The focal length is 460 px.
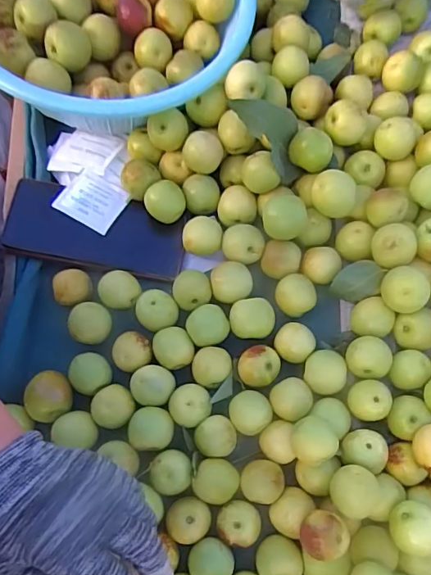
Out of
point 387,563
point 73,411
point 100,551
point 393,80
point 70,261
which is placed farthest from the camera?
point 393,80

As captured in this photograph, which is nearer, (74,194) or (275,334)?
(275,334)

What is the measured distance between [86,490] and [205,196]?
0.910 ft

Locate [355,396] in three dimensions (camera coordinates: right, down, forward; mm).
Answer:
(115, 91, 369)

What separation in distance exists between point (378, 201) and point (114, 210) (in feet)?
0.776

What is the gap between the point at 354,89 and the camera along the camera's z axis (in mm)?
462

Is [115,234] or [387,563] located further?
[115,234]

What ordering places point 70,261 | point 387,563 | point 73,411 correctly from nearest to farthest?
1. point 387,563
2. point 73,411
3. point 70,261

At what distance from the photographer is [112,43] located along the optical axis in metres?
0.463

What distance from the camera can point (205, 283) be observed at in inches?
16.03

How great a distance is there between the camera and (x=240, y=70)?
424 millimetres

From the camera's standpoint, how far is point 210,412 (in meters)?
0.372

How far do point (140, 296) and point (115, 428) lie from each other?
0.378ft

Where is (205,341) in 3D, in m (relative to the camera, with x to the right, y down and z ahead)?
(-0.008, 0.049, 0.392)

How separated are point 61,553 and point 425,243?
1.141ft

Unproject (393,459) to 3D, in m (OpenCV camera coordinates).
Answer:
(0.141, 0.137, 0.350)

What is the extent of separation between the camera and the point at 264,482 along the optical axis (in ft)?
1.133

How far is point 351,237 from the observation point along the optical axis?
1.354ft

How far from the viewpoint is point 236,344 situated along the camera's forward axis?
0.402 m

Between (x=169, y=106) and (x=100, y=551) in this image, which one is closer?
(x=100, y=551)

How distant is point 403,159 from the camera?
0.439 m

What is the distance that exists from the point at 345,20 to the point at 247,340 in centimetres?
35.8

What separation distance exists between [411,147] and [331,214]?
0.318 feet
